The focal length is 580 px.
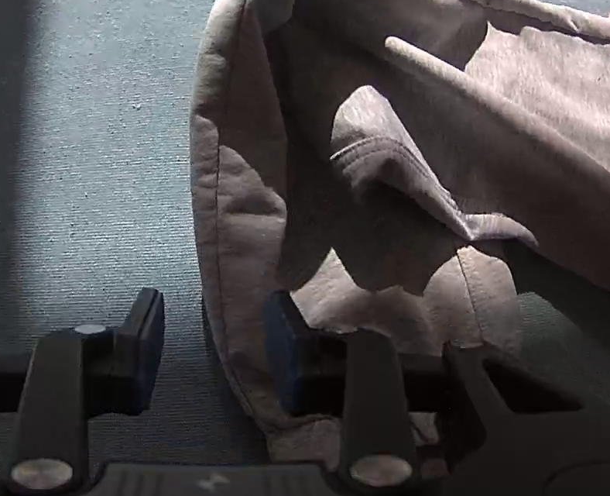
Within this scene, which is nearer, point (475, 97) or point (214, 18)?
point (214, 18)

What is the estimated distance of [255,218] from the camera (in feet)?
0.790

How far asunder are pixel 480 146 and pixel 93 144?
19.2 cm

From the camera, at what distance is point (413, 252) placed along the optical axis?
277mm

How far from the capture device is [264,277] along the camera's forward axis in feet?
0.784

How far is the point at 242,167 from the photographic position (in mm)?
238

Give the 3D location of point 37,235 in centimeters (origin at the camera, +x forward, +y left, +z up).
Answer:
(25.4, 12.5, 0.4)

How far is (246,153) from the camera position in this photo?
23.9 cm

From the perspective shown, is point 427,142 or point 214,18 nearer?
point 214,18

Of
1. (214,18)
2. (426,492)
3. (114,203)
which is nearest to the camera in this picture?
(426,492)

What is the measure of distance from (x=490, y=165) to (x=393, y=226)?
0.059m

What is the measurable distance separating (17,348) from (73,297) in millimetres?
37

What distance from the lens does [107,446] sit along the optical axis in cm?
23.6

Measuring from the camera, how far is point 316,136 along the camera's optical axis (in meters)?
0.264

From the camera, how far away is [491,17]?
318 mm

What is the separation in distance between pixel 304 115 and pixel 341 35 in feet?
0.146

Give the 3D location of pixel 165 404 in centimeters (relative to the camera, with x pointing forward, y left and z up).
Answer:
(24.5, 5.9, -7.0)
